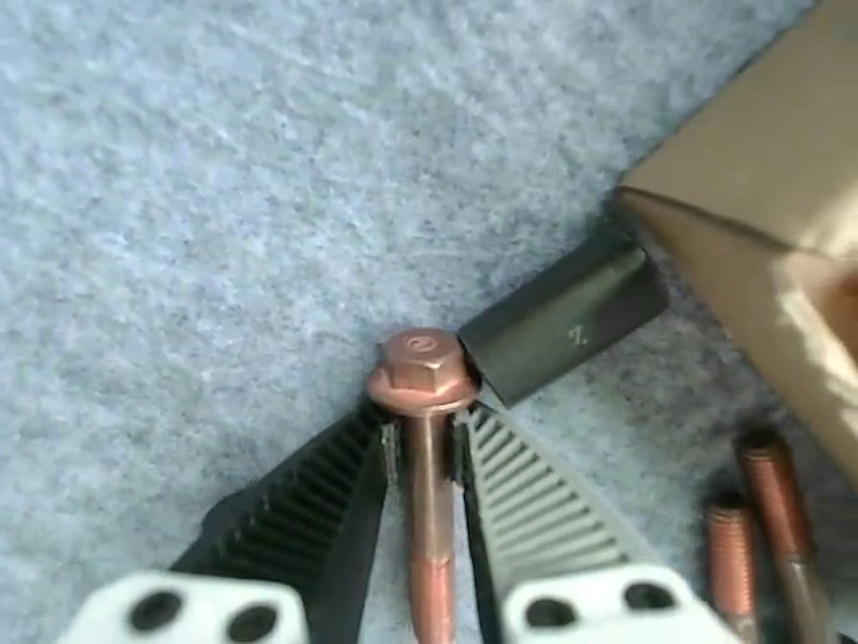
How wide is the loose sleeve where the fingers would close on it in mm? Leave out the unit.
Answer:
17
If you stretched a string from the bolt at (x=429, y=538) straight to the loose sleeve at (x=563, y=324), how long would it be in mm? Leave out the unit.
Answer:
49
